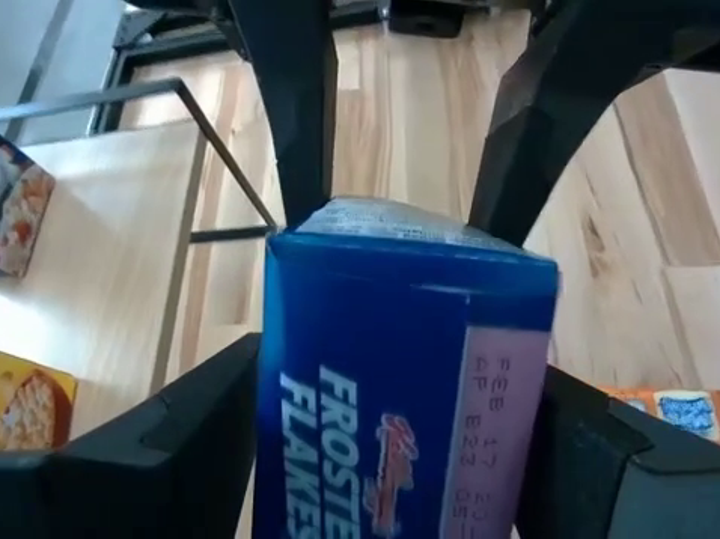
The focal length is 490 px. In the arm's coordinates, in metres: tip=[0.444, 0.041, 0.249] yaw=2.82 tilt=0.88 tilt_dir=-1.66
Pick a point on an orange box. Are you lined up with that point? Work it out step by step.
Orange box: at (692, 410)
Spot straight below the gripper: (373, 357)
Offset right in the image ~ 0.108 m
Offset up in the image ~ 0.010 m (measured in the arm's xy plane; from this camera angle, the point appears below the landing spot)
Image right, in the arm's axes = (cos(yaw), sin(yaw)) = (cos(2.82), sin(2.82)) = (-0.949, 0.316)
Image up, in the arm's axes = (-sin(yaw), cos(yaw)) = (-0.316, -0.949)
Move = offset right * image right + offset up * image up = 0.108 * (-0.949, 0.316) + 0.010 * (-0.316, -0.949) = (-0.106, 0.025) m
Goal = tip + move = (0.444, 0.041) + (-0.106, 0.025) = (0.338, 0.066) m
Length of the move = sqrt((-0.106)**2 + 0.025**2) = 0.109 m
Lined up (within 0.02 m)? 0.109 >= 0.02, so no
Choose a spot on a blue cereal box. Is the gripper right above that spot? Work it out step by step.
Blue cereal box: at (410, 303)
Spot straight below the gripper: (373, 357)
Offset right in the image ~ 0.013 m
Offset up in the image ~ -0.007 m (measured in the arm's xy plane; from this camera angle, the point appears above the landing spot)
Image right, in the arm's axes = (cos(yaw), sin(yaw)) = (cos(2.82), sin(2.82)) = (-0.949, 0.316)
Image up, in the arm's axes = (-sin(yaw), cos(yaw)) = (-0.316, -0.949)
Move = offset right * image right + offset up * image up = 0.013 * (-0.949, 0.316) + (-0.007) * (-0.316, -0.949) = (-0.010, 0.011) m
Goal = tip + move = (0.444, 0.041) + (-0.010, 0.011) = (0.434, 0.052) m
Length of the move = sqrt((-0.010)**2 + 0.011**2) = 0.015 m
Lined up (within 0.02 m)? 0.015 < 0.02, so yes
